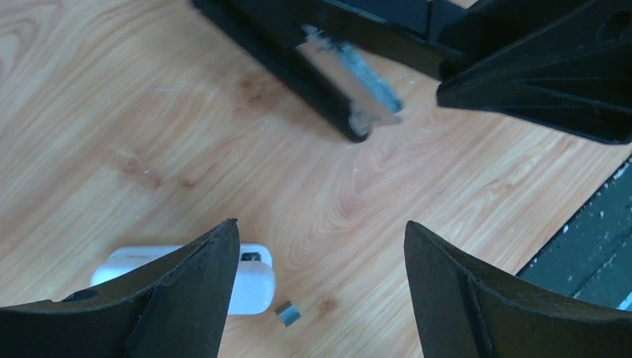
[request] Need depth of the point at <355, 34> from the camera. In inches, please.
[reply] 6 in
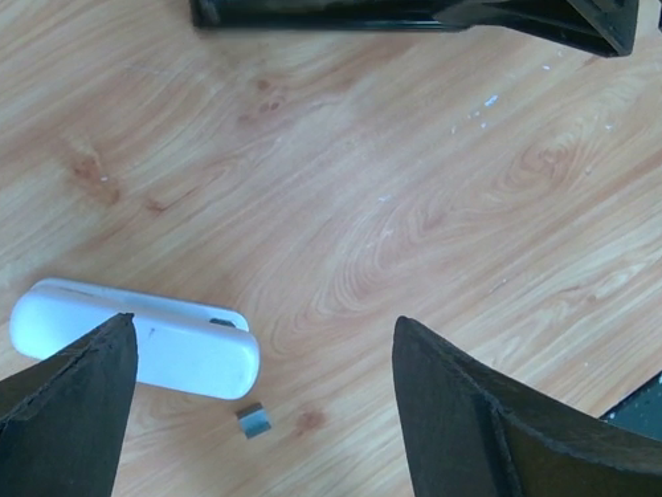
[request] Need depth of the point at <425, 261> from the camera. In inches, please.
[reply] 13 in
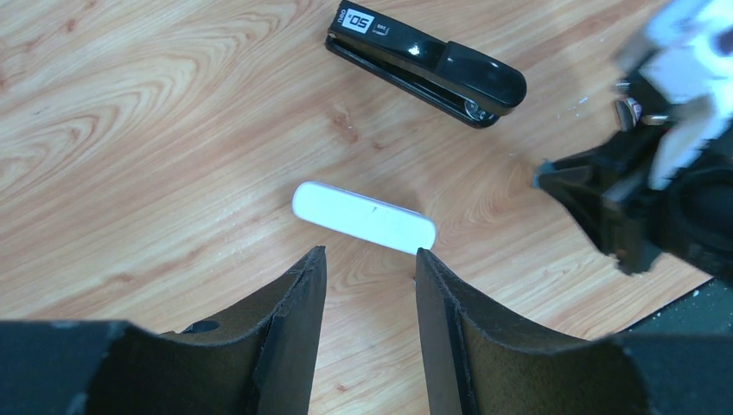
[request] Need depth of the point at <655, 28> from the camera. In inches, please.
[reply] 5 in
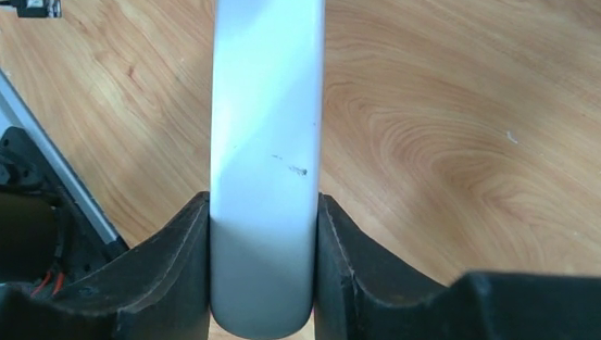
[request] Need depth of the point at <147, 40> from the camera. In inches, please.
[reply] 13 in
